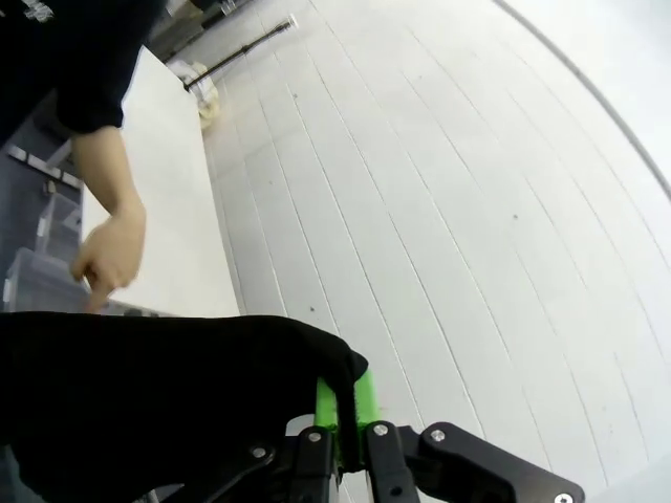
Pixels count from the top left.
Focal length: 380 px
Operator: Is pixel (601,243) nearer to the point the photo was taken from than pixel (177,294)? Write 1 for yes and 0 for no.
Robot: 0
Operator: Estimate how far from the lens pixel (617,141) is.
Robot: approx. 128.7 cm
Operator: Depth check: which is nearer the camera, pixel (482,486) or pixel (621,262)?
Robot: pixel (482,486)
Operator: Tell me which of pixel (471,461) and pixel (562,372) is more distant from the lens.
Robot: pixel (562,372)
